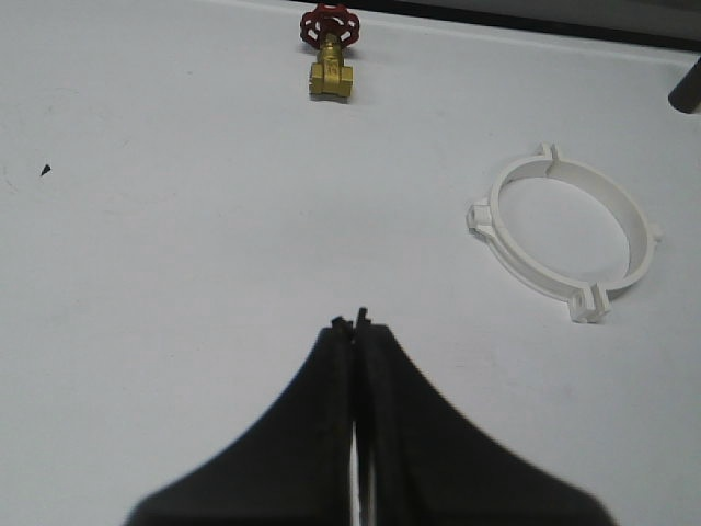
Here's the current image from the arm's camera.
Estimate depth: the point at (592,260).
41.0 cm
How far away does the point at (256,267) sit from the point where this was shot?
35.8 cm
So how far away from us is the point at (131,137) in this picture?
40.0 cm
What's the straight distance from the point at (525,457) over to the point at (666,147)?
33.7 cm
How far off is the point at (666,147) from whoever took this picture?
49.9 cm
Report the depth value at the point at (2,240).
33.8 cm
